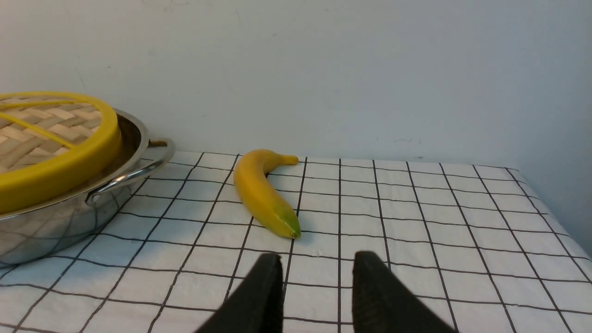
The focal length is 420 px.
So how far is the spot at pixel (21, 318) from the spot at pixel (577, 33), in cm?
My estimate is 63.8 centimetres.
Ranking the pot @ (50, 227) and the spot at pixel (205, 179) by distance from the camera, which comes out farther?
Farther: the spot at pixel (205, 179)
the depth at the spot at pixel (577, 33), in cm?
Around 50.2 centimetres.
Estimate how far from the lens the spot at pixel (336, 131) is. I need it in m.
Depth: 0.585 metres.
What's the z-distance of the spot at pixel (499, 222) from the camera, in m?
That's 0.471 metres.
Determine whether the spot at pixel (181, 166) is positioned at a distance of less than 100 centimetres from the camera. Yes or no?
yes
